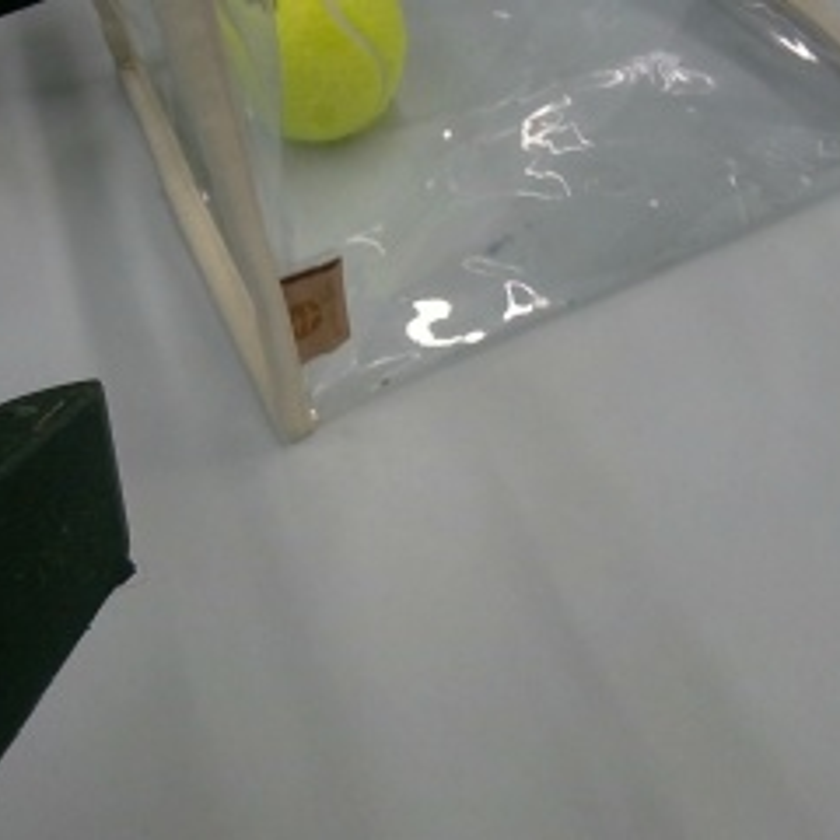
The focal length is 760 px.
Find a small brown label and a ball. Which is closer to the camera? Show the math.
Small brown label: pixel (316, 313), depth ≈ 20.0 cm
Ball: pixel (341, 61), depth ≈ 25.8 cm
Compare the depths: 20.0 < 25.8
Closer to the camera: small brown label
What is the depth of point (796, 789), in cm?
17.3
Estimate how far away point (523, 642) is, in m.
0.195
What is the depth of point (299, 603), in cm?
20.6
